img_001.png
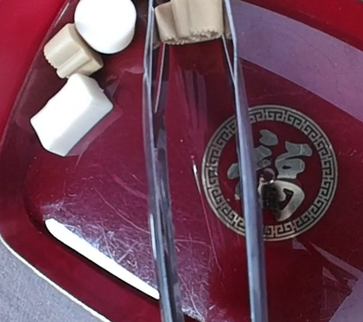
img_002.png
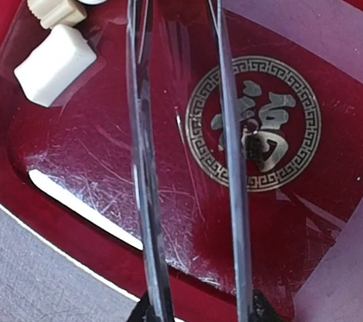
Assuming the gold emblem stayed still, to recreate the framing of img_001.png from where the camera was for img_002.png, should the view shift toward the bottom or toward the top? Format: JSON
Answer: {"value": "toward the top"}
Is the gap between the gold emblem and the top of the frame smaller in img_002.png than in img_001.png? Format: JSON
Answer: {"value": "yes"}
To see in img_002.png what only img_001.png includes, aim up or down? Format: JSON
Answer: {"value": "up"}
